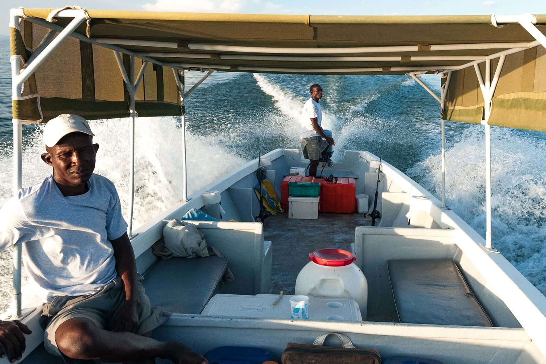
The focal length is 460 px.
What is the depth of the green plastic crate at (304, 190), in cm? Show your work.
Edge pixels: (288, 188), (319, 190)
True span ≈ 33.5 cm
Span in pixels = sqrt((319 - 288)^2 + (190 - 188)^2) = 31 px
Depth = focal length * true span / span in pixels = 460 * 33.5 / 31 = 497.1 cm
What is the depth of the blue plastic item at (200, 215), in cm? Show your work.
Edge pixels: (181, 218), (219, 219)
True span ≈ 27.3 cm
Span in pixels = sqrt((219 - 181)^2 + (219 - 218)^2) = 38 px
Depth = focal length * true span / span in pixels = 460 * 27.3 / 38 = 330.5 cm
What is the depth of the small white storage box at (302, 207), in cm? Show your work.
Edge pixels: (288, 207), (318, 207)
True span ≈ 32.0 cm
Span in pixels = 318 - 288 = 30 px
Depth = focal length * true span / span in pixels = 460 * 32.0 / 30 = 490.7 cm
